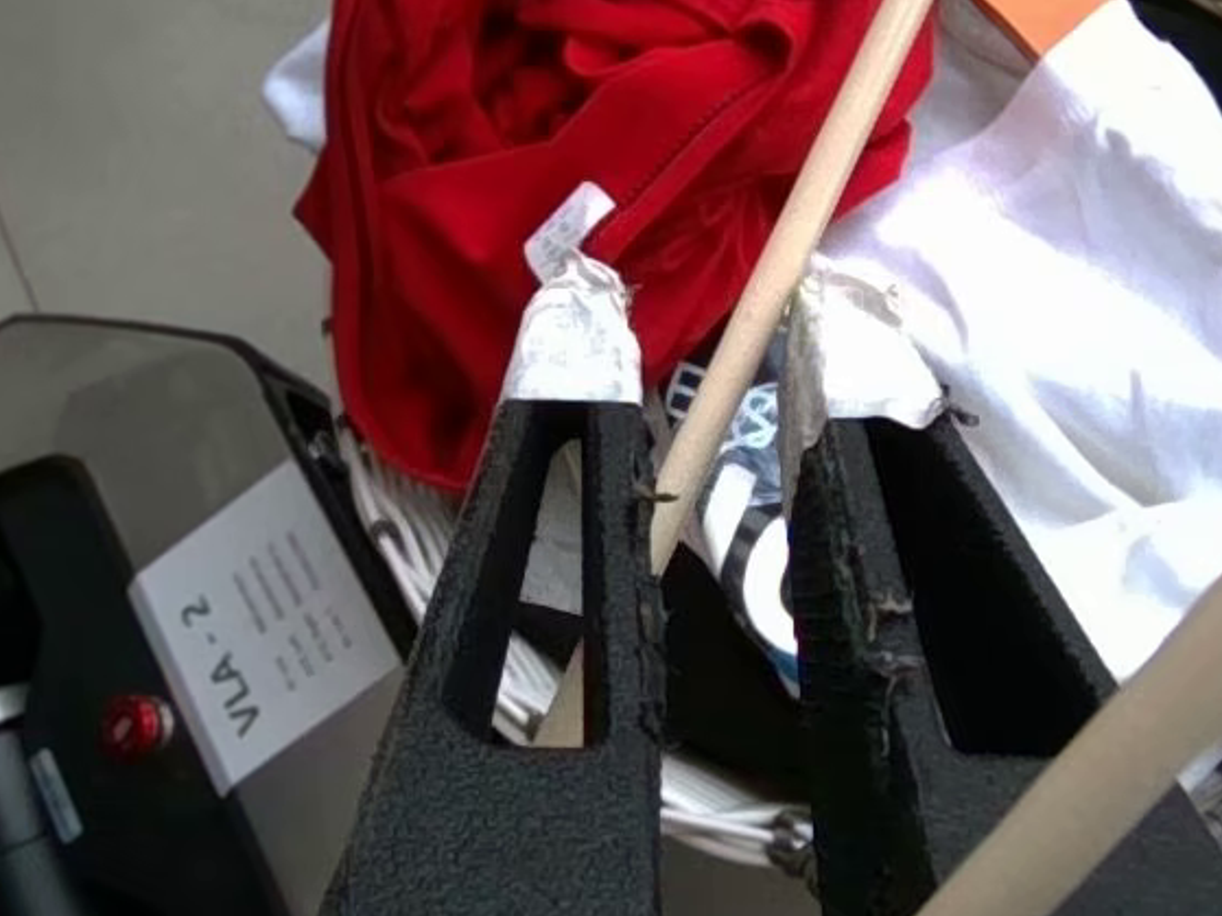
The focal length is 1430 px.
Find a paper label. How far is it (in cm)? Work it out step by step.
Pixel: (248, 595)
Endpoints: (204, 523), (311, 728)
Size in pixels = √((311 - 204)² + (728 - 523)²) = 231 px
True size ≈ 9.8 cm
Distance from the camera = focal length × true size / size in pixels = 1430 × 9.8 / 231 = 60.7 cm
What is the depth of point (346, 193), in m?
0.429
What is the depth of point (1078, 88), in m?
0.410
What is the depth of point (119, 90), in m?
1.009
